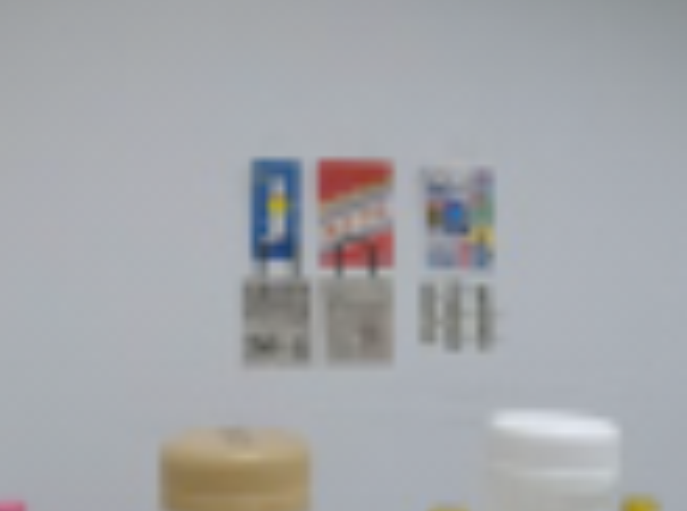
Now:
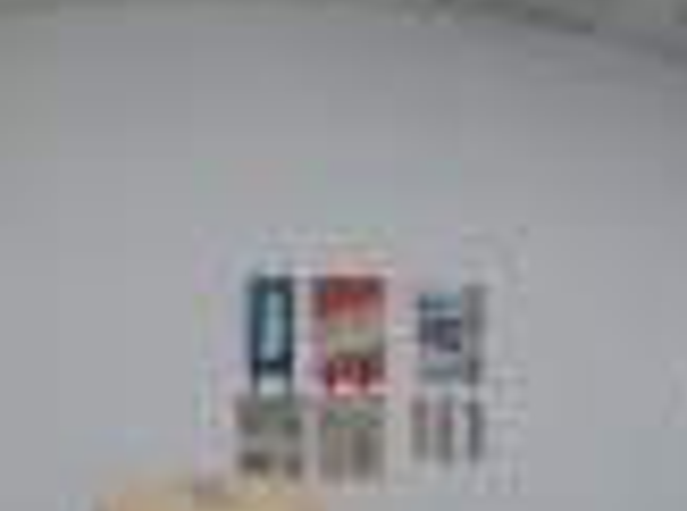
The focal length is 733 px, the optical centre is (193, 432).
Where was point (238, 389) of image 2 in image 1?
[245, 273]
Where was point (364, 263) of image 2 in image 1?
[370, 147]
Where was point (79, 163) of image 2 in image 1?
[76, 52]
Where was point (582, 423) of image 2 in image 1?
[592, 314]
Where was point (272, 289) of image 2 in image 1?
[277, 172]
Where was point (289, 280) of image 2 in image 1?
[294, 163]
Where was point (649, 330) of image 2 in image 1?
[660, 225]
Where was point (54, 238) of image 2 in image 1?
[52, 128]
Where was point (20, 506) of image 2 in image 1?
[25, 399]
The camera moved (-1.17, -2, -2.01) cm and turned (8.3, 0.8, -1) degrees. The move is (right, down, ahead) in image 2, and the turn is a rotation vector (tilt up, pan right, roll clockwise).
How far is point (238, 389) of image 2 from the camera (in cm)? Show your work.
Match in image 1: (245, 273)
Lens distortion: small
Corrected for the turn = (245, 273) rotated by (-8.3, -0.8, 1) degrees = (236, 382)
Shift in y = 382 - 389 = -7 px, too small to triangulate
Estimated depth ~ 201.9 cm
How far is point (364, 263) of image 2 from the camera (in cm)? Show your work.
Match in image 1: (370, 147)
Lens distortion: too large to triangulate
Estimated depth ~ 199.6 cm
